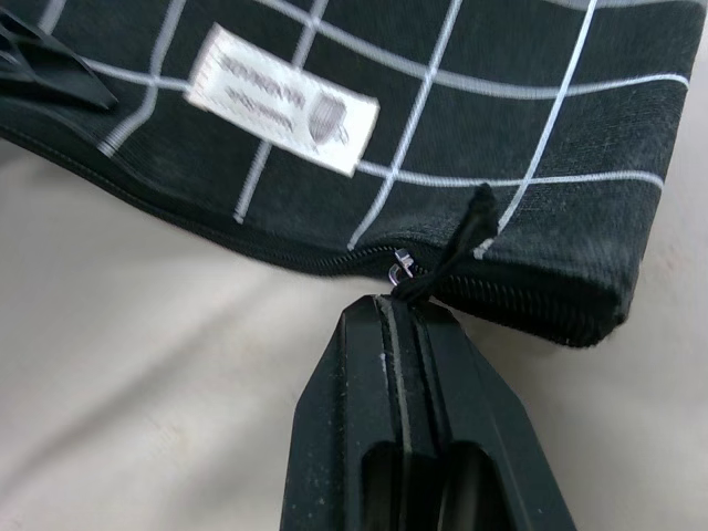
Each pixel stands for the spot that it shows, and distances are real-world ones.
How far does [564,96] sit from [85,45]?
5.22 inches

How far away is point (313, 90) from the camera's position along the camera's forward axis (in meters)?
0.121

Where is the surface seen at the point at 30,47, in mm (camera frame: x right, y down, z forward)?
(-85, -59, 116)

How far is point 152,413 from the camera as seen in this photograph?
11.1 cm

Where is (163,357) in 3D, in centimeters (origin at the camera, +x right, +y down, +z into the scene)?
(-5.0, 2.5, 11.7)

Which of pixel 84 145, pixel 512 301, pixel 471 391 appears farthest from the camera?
pixel 84 145

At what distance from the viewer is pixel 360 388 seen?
6.2 cm

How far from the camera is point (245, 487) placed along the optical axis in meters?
0.101

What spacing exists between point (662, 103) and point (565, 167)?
29 millimetres

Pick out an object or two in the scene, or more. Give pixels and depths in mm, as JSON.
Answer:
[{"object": "small white label", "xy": [282, 100], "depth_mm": 121}]

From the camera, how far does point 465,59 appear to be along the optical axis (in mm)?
125

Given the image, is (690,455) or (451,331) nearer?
(451,331)

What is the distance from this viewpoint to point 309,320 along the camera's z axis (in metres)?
0.115

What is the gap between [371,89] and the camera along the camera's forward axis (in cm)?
12.2

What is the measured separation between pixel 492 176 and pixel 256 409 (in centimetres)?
8.6

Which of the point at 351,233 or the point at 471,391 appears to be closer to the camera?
the point at 471,391

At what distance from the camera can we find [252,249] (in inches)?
4.63

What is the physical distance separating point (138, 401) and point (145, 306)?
2.6cm
